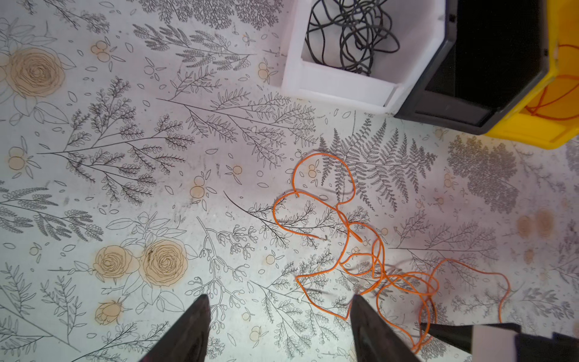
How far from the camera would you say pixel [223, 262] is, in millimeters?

194

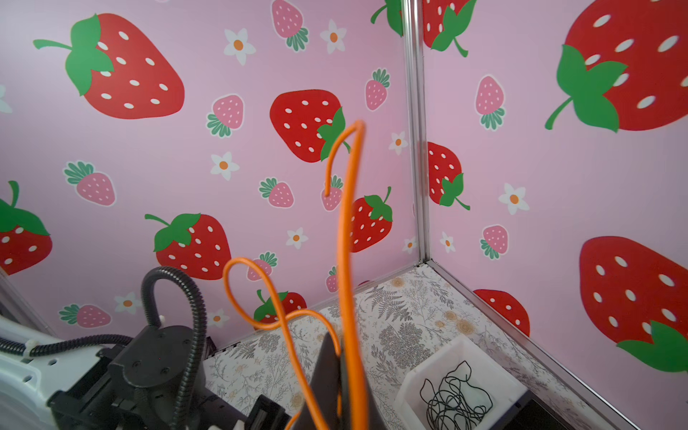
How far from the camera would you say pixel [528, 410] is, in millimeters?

371

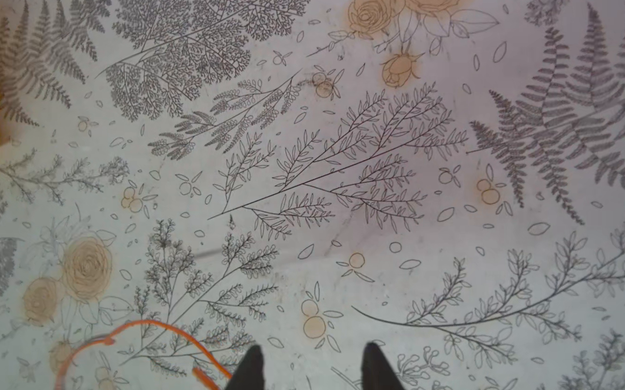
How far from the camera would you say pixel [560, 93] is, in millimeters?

165

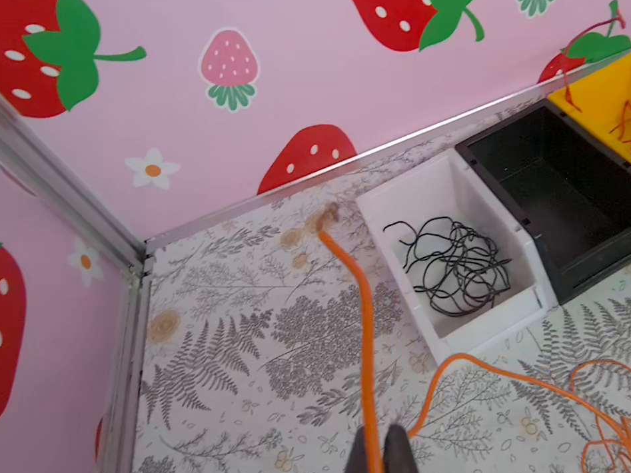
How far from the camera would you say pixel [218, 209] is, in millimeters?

689

